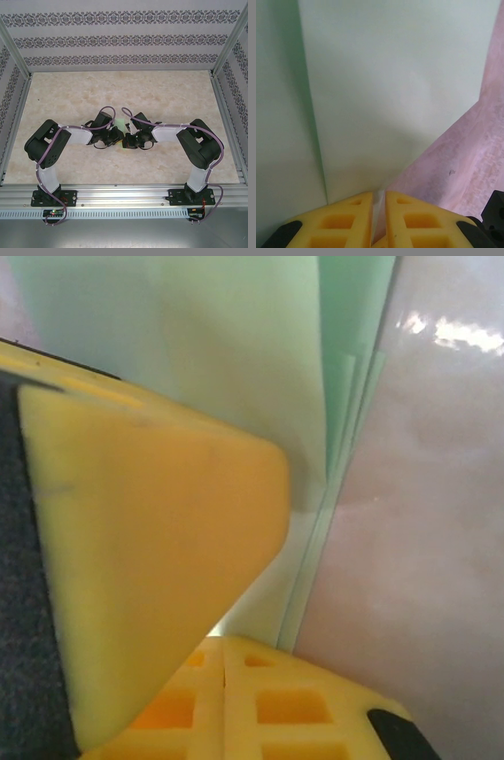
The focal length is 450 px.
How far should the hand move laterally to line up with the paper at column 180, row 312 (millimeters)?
9 left
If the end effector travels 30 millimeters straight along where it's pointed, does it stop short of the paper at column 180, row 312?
No
